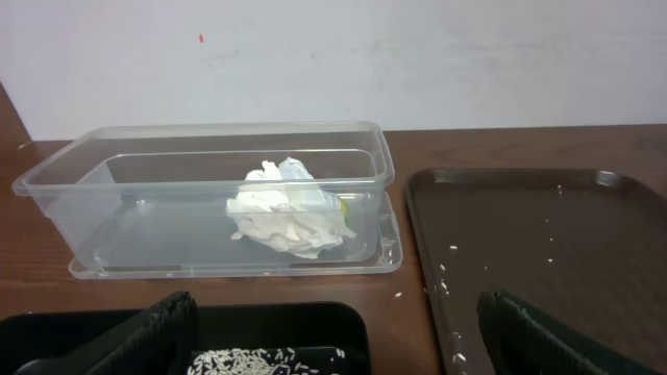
**Question:** What is the current distance between the fingertips and the brown tray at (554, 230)? Measure in metres.
**Answer:** 0.362 meters

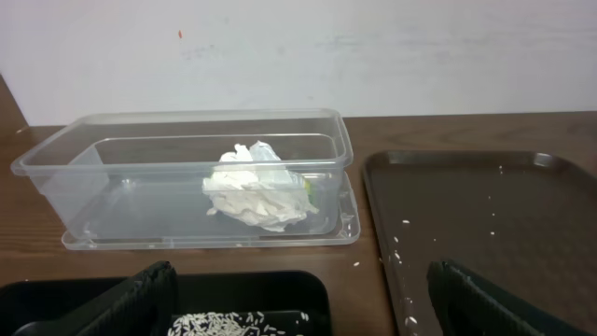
**Question:** What is the current distance between the fingertips and the black tray at (281, 294)? Measure in metres.
**Answer:** 0.172 meters

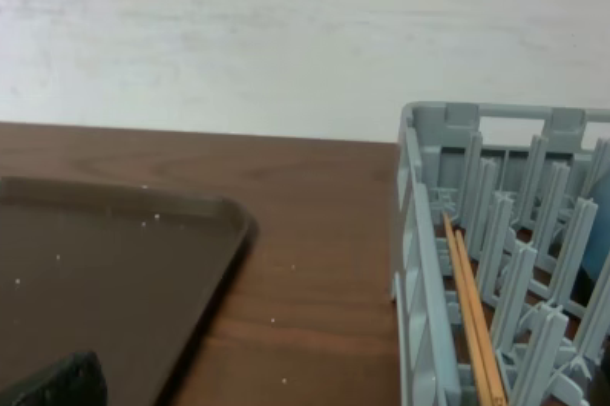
**Question:** What is the current distance between the fingertips and the brown tray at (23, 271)? Measure in metres.
**Answer:** 0.376 meters

